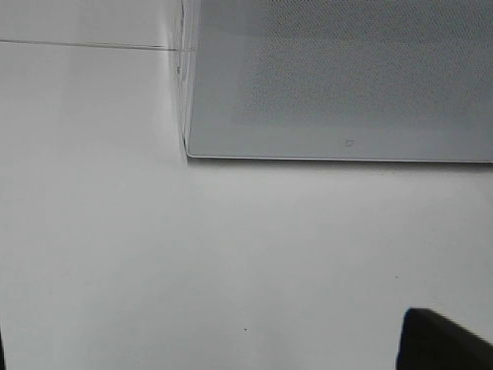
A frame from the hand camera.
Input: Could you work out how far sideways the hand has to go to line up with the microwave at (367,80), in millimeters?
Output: 163 millimeters to the right, roughly.
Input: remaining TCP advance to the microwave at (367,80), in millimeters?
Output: 384 millimeters.
